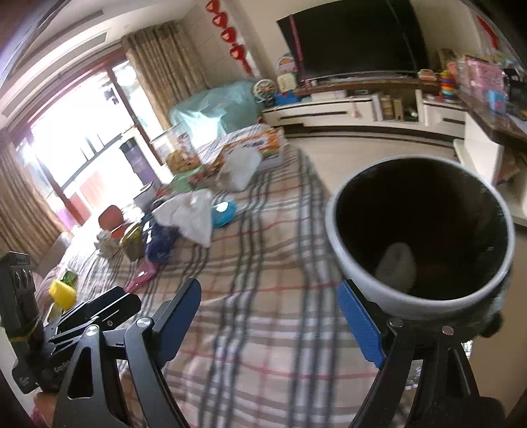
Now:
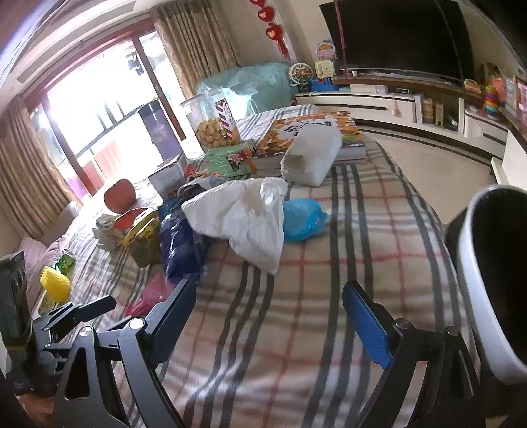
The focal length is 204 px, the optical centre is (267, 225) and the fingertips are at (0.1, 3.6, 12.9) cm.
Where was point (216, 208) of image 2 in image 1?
[170, 211]
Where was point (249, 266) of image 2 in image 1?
[196, 246]
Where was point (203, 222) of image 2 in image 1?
[164, 220]
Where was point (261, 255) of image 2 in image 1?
[199, 236]
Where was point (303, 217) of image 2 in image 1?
[222, 211]
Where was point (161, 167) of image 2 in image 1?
[142, 191]
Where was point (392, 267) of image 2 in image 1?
[273, 231]
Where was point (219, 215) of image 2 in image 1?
[172, 214]
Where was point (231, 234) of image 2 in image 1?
[178, 224]
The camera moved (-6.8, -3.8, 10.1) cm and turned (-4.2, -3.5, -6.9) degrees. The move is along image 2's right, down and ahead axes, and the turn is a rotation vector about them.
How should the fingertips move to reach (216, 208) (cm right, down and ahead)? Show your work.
Match in image 1: (170, 211)
Lens distortion: too large to triangulate
Depth by eye ≈ 13.9 cm
Right of the camera = (x - centre x) · depth / focal length = (216 - 267) · 13.9 / 204 = -3.5 cm
Down from the camera = (y - centre y) · depth / focal length = (208 - 225) · 13.9 / 204 = -1.2 cm
Offset = (right, down, depth) - fingertips = (-3.5, -1.2, 13.9) - (0.1, 3.6, 12.9) = (-3.6, -4.8, 1.0) cm
Between the fingers? no
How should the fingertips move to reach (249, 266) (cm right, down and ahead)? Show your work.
Match in image 1: (196, 246)
Lens distortion: small
Without the rotation = (196, 246) rotated by (4.2, 3.5, 6.9) degrees = (209, 223)
Shift in y = 223 - 266 = -43 px
Pixels from centre = 223 - 225 = -2 px
Depth = (focal length · move down - pixels from centre · move ahead) / shift = (204 · (-3.8) - (-2) · 10.1) / (-43) = (-775.2 - (-20.2)) / (-43) = -755 / (-43) = 17.6 cm
Right of the camera = (x - centre x) · depth / focal length = (249 - 267) · 17.6 / 204 = -1.6 cm
Down from the camera = (y - centre y) · depth / focal length = (266 - 225) · 17.6 / 204 = 3.5 cm
Offset = (right, down, depth) - fingertips = (-1.6, 3.5, 17.6) - (0.1, 3.6, 12.9) = (-1.7, -0.1, 4.7) cm
Between the fingers? no
